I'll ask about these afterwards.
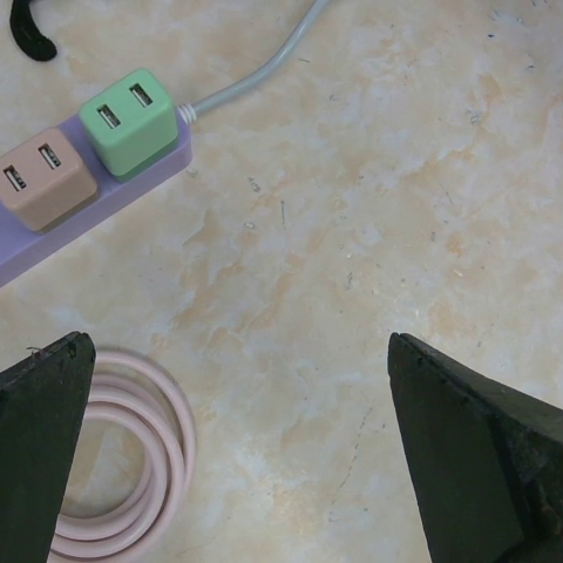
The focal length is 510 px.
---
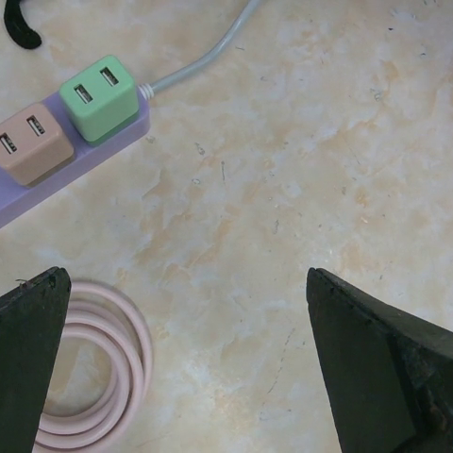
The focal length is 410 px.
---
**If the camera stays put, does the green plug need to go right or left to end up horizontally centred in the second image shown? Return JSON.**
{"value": "right"}

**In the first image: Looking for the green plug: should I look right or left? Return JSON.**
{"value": "left"}

